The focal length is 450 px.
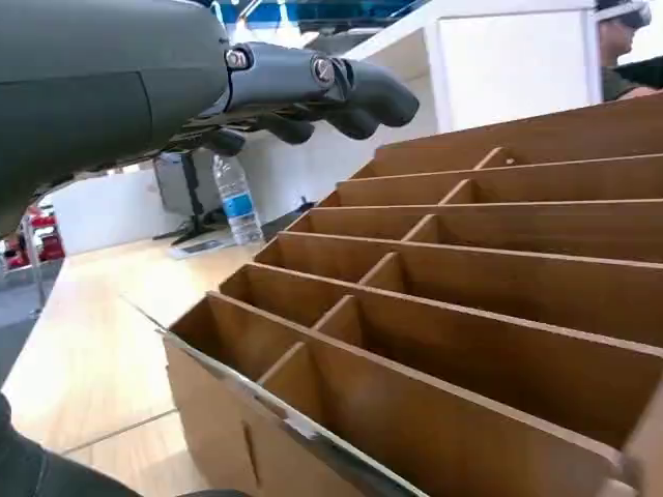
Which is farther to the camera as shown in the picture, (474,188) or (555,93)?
(555,93)

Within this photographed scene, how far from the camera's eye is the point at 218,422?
166 mm

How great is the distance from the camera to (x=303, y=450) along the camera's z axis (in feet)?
0.367

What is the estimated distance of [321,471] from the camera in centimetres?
10.6

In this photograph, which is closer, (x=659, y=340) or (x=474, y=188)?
(x=659, y=340)

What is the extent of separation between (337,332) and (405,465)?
5.1 centimetres

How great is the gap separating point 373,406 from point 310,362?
1.16 inches

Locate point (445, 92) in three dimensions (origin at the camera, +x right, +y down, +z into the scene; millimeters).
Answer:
(92, -127, 368)

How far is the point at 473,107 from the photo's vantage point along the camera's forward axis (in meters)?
0.379

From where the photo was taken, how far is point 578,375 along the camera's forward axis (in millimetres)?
102

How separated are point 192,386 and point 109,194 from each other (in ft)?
4.895

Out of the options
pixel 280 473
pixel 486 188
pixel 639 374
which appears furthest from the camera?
pixel 486 188

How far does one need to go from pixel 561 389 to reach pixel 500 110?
33.6 centimetres

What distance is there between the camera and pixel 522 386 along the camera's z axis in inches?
4.51

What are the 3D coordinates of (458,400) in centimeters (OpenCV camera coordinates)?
(2.8, 3.4, 10.0)

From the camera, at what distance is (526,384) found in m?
0.113

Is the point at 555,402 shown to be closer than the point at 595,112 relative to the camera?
Yes

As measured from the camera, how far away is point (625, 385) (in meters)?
0.095

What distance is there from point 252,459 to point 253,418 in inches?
0.78

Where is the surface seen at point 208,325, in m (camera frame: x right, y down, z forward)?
(-0.062, 0.039, 0.221)

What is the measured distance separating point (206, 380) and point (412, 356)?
3.03 inches

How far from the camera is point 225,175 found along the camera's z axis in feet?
3.061

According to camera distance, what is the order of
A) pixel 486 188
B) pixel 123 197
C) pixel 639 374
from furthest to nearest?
pixel 123 197
pixel 486 188
pixel 639 374
